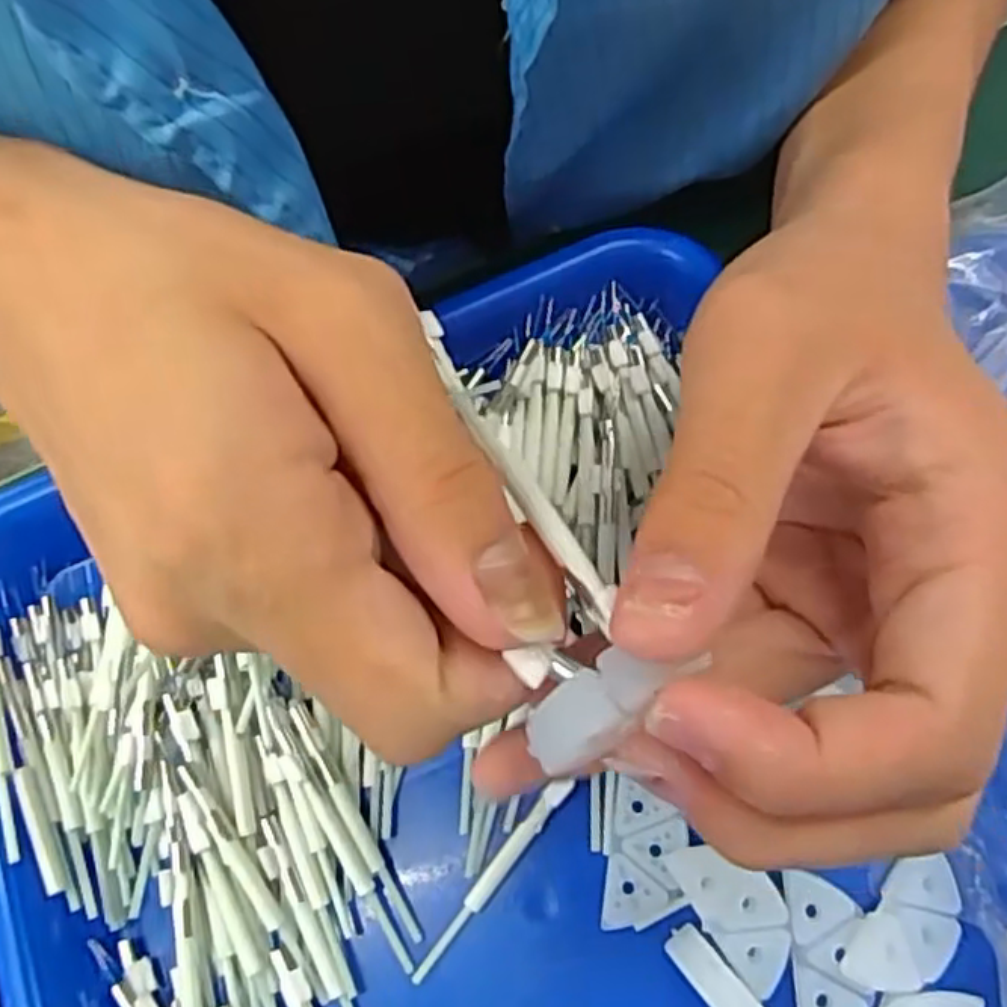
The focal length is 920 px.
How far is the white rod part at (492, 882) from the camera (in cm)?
23.9
